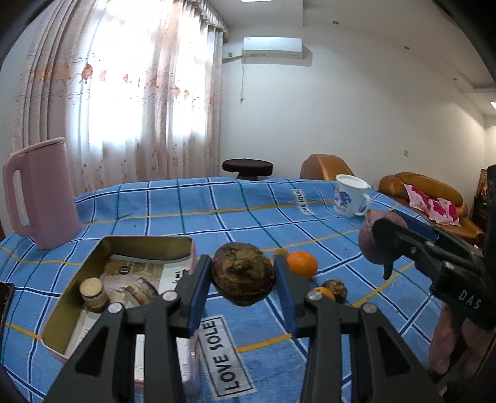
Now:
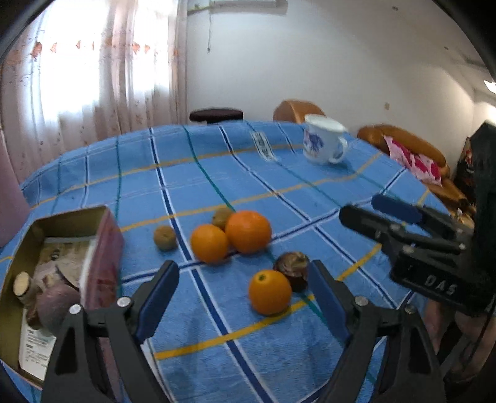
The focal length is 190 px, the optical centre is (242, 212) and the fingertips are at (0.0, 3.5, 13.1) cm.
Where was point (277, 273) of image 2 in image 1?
[327, 290]
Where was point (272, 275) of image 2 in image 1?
[324, 290]
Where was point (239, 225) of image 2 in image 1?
[296, 260]
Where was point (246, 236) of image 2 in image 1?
[302, 268]
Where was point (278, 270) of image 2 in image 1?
[326, 289]
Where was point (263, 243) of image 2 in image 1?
[312, 273]
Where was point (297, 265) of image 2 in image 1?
[337, 287]
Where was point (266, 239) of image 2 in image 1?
[314, 271]
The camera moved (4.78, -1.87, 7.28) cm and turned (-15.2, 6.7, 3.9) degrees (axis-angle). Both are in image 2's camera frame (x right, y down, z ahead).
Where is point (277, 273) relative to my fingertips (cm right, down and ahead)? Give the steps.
Match in image 1: (327, 290)
Lens distortion: too large to triangulate
Depth ~ 13.3 cm
Right of the camera ~ 2.6 cm
Down from the camera ~ 4.5 cm
Offset = (right, down, depth) - fingertips = (2.6, 4.5, 13.3) - (0.0, 3.5, 13.1) = (2.6, 1.0, 0.2) cm
Would the fingertips close on that exact spot? maybe
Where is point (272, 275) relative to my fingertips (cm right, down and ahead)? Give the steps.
Match in image 1: (324, 290)
Lens distortion: too large to triangulate
Depth ~ 13.1 cm
Right of the camera ~ 2.2 cm
Down from the camera ~ 4.6 cm
Offset = (right, down, depth) - fingertips = (2.2, 4.6, 13.1) - (0.0, 3.5, 13.1) = (2.2, 1.1, 0.0) cm
Would the fingertips close on that exact spot? maybe
